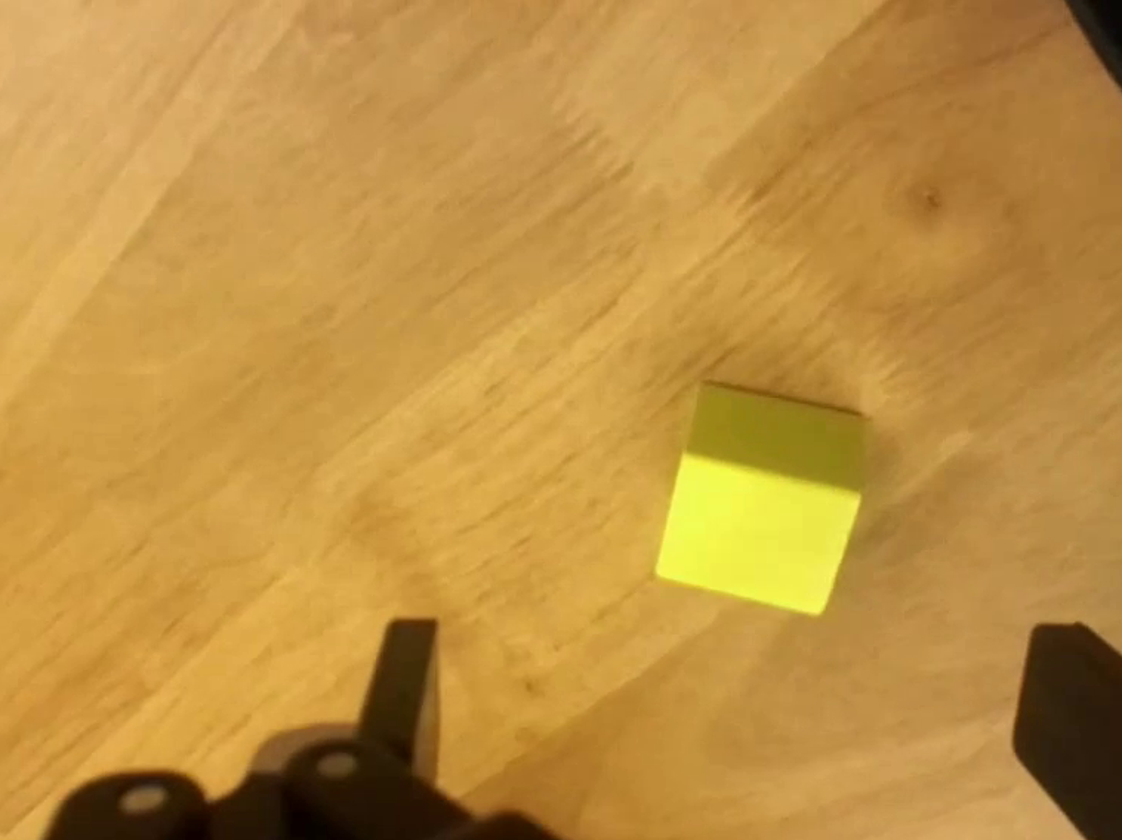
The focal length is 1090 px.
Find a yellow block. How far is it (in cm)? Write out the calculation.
Position in the image: (763, 505)
Edge pixels: (742, 599), (790, 399)
Span in pixels = sqrt((790 - 742)^2 + (599 - 399)^2) = 206 px
Physical span ≈ 4.3 cm
Distance from the camera = focal length * physical span / span in pixels = 1090 * 4.3 / 206 = 22.8 cm
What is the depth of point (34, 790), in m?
0.34
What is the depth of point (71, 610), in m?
0.30
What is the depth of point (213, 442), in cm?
26.5
